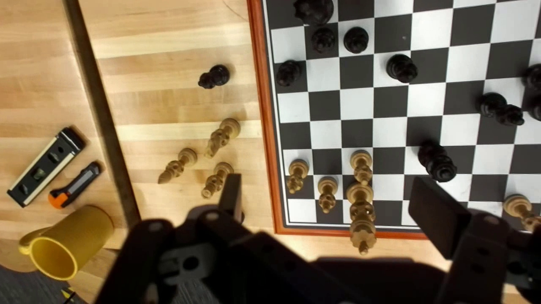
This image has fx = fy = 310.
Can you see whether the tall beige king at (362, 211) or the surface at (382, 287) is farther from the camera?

tall beige king at (362, 211)

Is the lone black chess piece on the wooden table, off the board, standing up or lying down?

It is lying down on its side.

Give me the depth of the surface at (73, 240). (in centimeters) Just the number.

51.5

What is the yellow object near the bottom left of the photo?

It is a yellow mug.

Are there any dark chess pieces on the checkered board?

Yes, several dark pieces.

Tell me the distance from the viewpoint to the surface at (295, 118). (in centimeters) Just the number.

41.3

